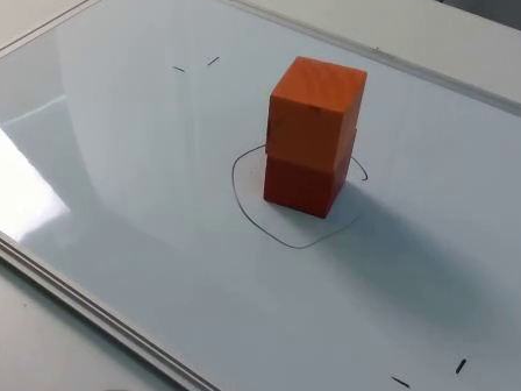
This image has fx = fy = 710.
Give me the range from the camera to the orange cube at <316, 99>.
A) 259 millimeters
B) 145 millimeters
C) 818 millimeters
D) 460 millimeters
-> D
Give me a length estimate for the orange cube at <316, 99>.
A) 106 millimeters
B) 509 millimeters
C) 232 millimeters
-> A
